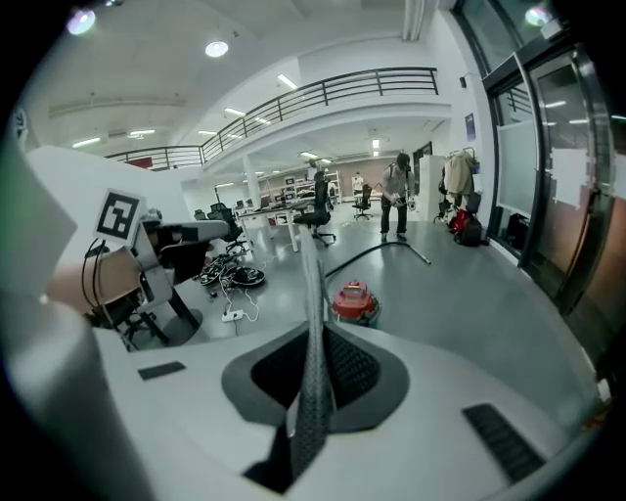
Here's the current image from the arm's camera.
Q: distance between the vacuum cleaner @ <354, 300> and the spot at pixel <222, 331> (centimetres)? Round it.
123 centimetres
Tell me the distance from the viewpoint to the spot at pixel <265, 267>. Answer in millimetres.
2128 millimetres
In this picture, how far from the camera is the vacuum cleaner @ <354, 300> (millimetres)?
739 millimetres
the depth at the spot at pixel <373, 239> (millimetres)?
2491 millimetres
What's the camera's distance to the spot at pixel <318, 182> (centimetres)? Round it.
209 centimetres
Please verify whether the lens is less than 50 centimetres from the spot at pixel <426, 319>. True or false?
false
